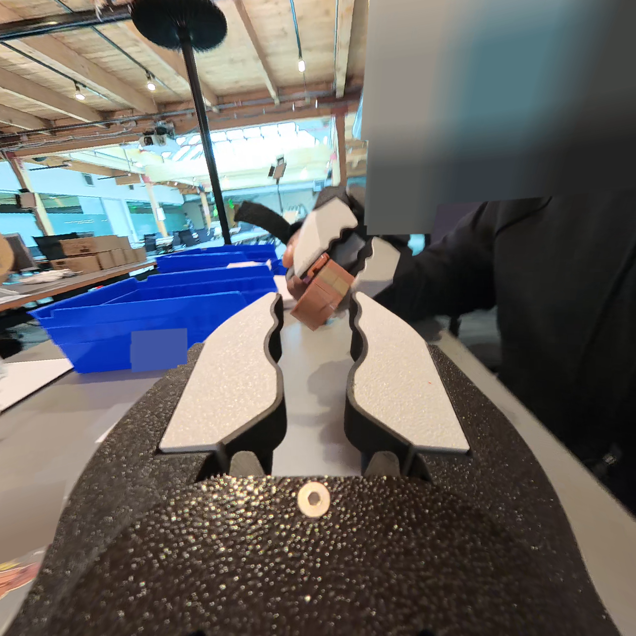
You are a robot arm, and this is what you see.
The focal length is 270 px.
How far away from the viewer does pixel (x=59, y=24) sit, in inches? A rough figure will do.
104 inches
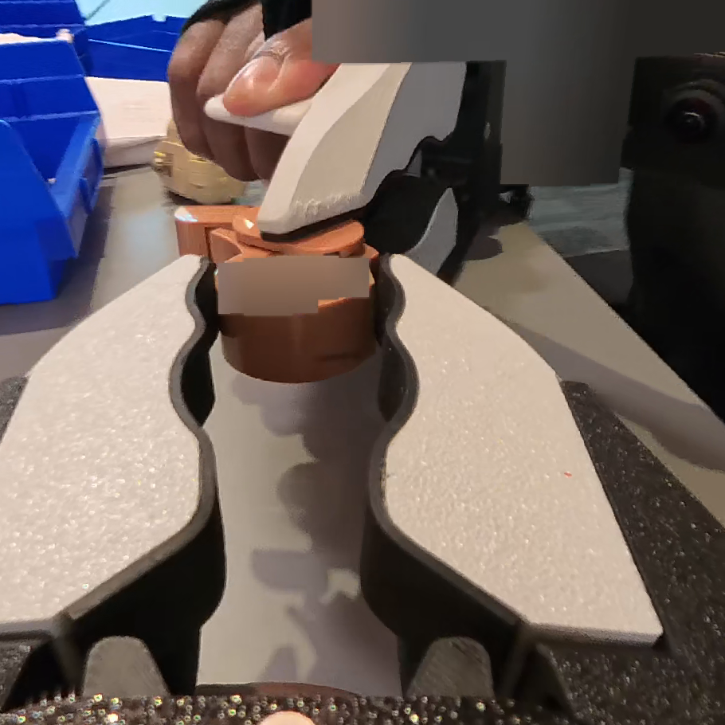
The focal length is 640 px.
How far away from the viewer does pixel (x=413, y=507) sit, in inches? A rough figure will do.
3 inches
